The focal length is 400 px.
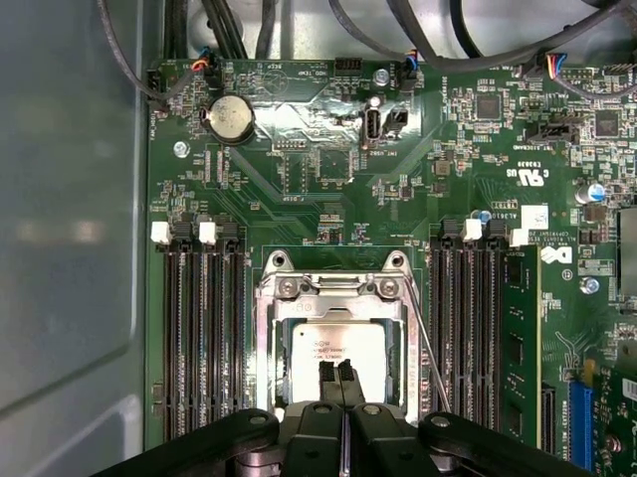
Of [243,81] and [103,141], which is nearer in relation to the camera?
[103,141]

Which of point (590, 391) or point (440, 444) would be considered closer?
point (440, 444)

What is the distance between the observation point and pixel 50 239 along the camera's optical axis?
0.402ft

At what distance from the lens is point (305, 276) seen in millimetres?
182

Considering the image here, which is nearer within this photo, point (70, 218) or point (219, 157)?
point (70, 218)

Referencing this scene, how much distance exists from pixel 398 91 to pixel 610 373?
0.516 ft

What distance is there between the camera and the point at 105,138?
15.5 cm

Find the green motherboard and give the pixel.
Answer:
(300, 169)

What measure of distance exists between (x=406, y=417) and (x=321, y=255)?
87mm

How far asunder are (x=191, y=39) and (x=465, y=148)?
0.151 m

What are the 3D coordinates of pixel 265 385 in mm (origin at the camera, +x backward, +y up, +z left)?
(-185, -65, 24)

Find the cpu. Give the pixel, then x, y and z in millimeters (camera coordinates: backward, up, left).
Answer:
[307, 363], at (-179, -53, 4)

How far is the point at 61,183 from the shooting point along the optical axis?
0.128 meters

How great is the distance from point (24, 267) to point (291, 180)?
0.112m

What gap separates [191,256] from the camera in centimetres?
18.3

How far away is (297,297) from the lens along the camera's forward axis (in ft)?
0.601

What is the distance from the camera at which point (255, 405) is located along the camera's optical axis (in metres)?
0.186

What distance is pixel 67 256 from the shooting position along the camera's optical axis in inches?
5.17

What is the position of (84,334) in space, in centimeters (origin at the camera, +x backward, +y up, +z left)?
(-14.1, -3.2, 8.4)
